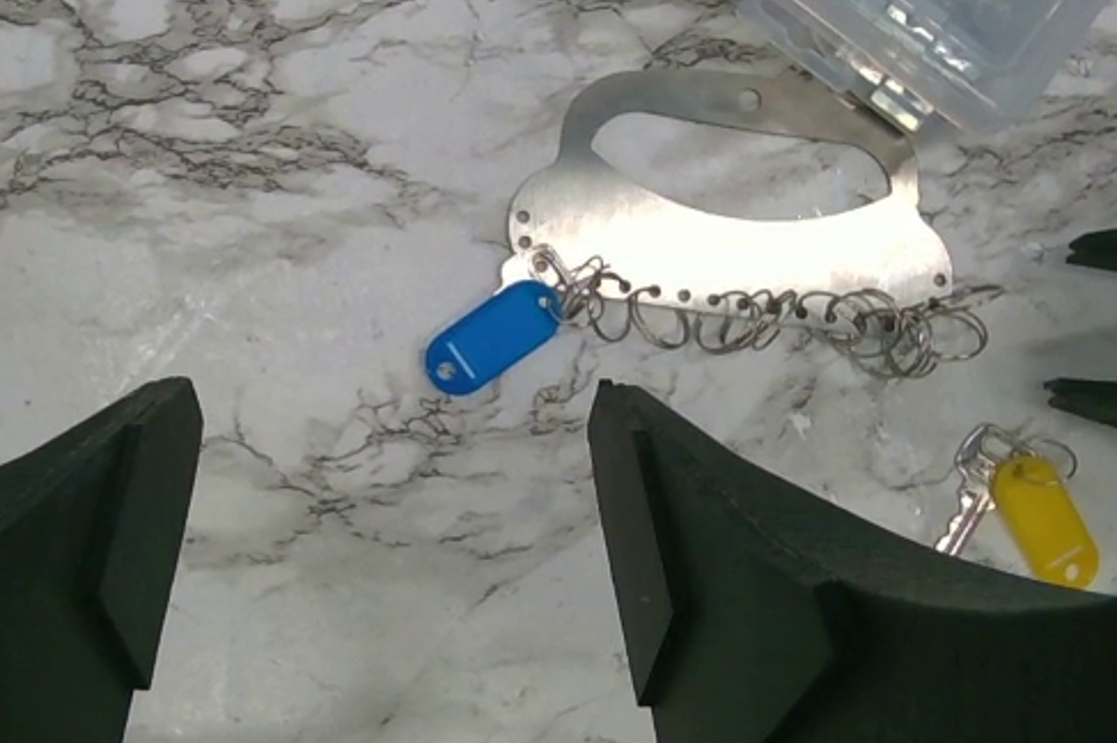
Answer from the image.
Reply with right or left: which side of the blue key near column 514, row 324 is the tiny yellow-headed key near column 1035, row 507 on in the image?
Right

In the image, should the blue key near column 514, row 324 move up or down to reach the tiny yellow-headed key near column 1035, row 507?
Down

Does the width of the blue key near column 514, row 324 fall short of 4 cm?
Yes

